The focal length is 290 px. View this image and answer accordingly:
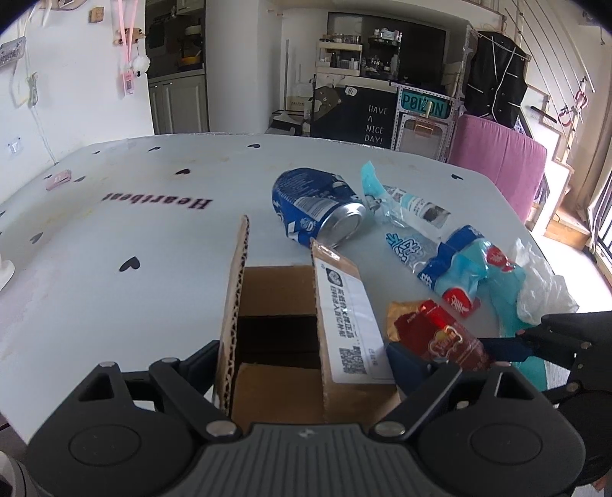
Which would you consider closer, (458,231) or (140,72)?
(458,231)

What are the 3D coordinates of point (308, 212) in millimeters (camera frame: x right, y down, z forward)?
(3, -61, 258)

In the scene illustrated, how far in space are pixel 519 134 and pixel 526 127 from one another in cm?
20.2

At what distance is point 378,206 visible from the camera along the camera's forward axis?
306 millimetres

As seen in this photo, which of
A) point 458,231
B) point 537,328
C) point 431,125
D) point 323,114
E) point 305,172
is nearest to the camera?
point 537,328

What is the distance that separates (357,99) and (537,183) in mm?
1468

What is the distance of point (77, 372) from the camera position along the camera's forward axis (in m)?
0.165

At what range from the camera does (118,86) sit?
2.330 feet

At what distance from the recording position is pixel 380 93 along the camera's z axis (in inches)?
65.00

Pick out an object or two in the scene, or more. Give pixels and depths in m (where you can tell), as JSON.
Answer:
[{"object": "white table", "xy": [114, 214], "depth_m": 0.339}, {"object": "open cardboard box", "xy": [290, 306]}, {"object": "red pack", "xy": [440, 337], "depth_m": 0.179}]

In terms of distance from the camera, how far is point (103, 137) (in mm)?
747

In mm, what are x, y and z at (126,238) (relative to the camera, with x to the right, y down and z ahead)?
(-218, -48, 296)

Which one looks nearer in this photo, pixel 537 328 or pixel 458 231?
pixel 537 328

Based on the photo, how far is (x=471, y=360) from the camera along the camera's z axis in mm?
171

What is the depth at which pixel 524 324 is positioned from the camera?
208 millimetres

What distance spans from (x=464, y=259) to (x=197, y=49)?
8.267 ft

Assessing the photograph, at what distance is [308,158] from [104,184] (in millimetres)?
397

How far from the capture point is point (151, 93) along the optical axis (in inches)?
72.68
